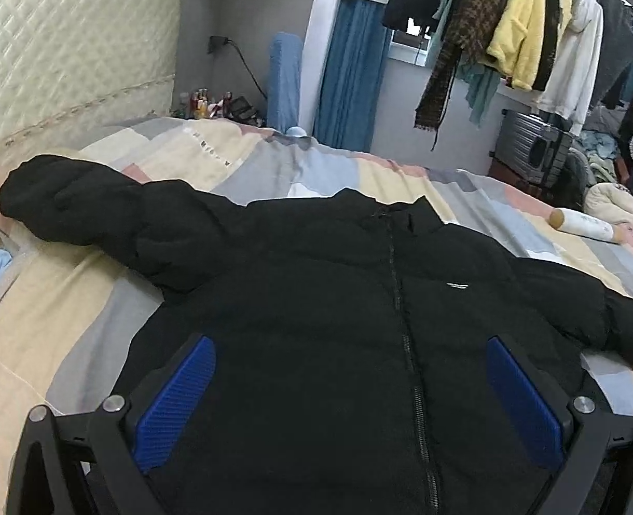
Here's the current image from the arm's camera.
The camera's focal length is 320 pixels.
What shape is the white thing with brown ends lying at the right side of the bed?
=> It's a cylinder, like a roll.
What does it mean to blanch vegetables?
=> Boil briefly, then cool in ice water.
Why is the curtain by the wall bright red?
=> It's actually blue.
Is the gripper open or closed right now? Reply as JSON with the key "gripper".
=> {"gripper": "open"}
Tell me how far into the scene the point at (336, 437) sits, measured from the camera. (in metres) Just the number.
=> 0.226
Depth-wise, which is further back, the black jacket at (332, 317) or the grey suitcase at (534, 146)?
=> grey suitcase
